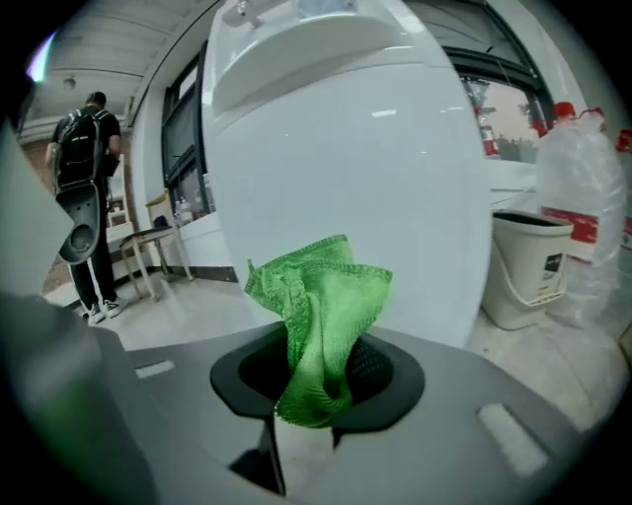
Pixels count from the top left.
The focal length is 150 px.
Estimate the distance from the camera to the point at <361, 199>. -> Maybe 11.1 centimeters.
Tell me which of the point at <424, 189> and the point at <303, 165> sits nearer to the lens. -> The closer one is the point at <424, 189>.
depth from camera for the point at <345, 188> -> That's 11.2 centimeters.
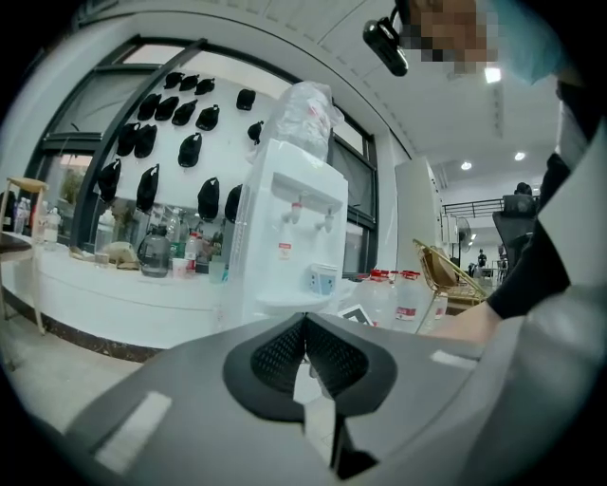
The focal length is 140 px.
Estimate the distance from the camera to the point at <345, 289>. -> Maybe 96.3 centimeters.
Tell me which of the point at <400, 198> and the point at <423, 218> sits nearer to the lens. -> The closer one is the point at <423, 218>.
depth from camera for the point at <212, 243> -> That's 82.8 centimeters.
